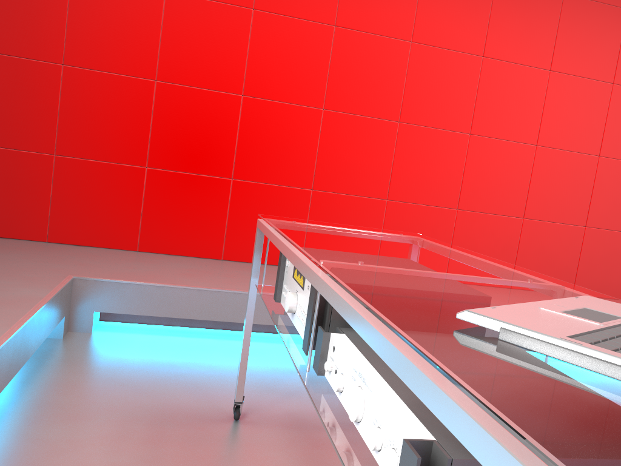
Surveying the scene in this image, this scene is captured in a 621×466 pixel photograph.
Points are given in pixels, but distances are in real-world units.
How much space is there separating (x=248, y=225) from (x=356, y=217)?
2.26ft

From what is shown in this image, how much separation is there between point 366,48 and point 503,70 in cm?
94

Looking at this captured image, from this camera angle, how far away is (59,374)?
1.94 meters

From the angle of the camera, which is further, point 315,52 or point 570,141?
point 570,141

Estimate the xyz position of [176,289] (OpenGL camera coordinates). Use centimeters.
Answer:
(-61, -26, -247)

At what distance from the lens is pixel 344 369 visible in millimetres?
820

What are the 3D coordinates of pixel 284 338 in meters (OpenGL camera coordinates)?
(-0.06, -0.23, -1.15)

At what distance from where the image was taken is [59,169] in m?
3.04

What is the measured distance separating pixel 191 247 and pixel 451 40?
2.09 meters

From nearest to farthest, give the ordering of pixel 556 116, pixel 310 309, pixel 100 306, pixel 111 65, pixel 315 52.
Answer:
pixel 310 309, pixel 100 306, pixel 111 65, pixel 315 52, pixel 556 116

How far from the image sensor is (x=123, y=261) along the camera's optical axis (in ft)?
9.33

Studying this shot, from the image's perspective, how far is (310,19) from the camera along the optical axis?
322 centimetres

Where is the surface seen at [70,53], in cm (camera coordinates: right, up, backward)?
(-133, 99, -298)

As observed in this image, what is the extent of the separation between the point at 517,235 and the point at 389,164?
106 cm

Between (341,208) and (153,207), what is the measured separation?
1150 millimetres

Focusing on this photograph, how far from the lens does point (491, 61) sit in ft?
11.5

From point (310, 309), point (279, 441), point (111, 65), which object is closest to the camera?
point (310, 309)

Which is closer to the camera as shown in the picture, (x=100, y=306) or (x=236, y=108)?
(x=100, y=306)

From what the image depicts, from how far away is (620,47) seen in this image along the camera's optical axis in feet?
12.1

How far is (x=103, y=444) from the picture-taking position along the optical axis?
153 cm

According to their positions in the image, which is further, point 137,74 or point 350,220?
point 350,220

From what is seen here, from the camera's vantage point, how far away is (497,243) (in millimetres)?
3679

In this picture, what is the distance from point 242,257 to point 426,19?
1.88 meters
